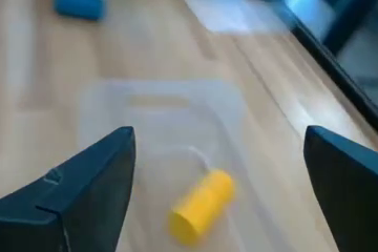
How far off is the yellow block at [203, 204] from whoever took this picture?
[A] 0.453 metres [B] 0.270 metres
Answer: B
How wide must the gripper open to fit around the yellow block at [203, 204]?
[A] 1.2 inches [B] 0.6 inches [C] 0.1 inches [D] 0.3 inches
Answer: A
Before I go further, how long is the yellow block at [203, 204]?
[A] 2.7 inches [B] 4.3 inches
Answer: A
